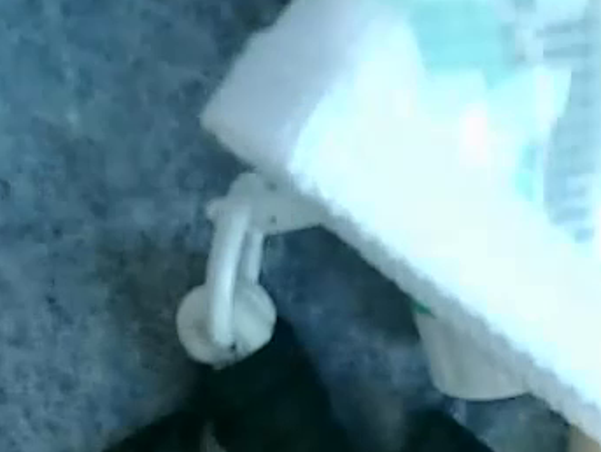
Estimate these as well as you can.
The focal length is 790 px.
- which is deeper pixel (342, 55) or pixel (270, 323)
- Pixel (270, 323) is more distant.
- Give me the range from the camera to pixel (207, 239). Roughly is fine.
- It's roughly 108 millimetres from the lens.
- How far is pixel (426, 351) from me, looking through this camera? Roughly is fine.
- It's roughly 105 millimetres from the lens.
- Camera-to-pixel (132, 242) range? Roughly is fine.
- It's about 107 millimetres away.
